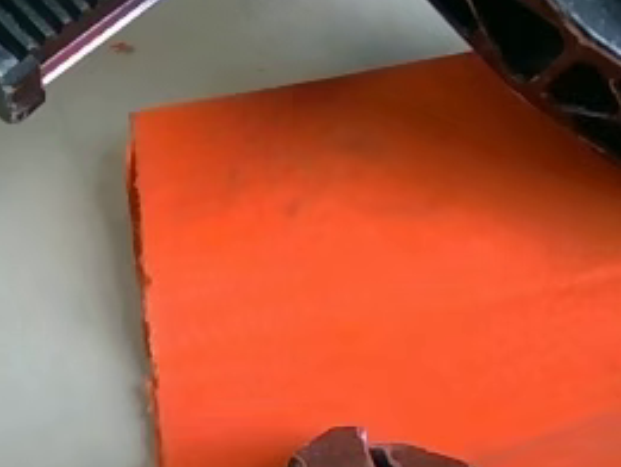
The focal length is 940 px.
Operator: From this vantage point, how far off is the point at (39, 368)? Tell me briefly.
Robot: The point at (39, 368) is at a depth of 118 millimetres.
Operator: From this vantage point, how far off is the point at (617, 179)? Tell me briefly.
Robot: The point at (617, 179) is at a depth of 125 millimetres.
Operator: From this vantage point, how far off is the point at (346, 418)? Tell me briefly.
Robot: The point at (346, 418) is at a depth of 106 millimetres.
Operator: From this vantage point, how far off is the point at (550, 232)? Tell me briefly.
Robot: The point at (550, 232) is at a depth of 121 millimetres.
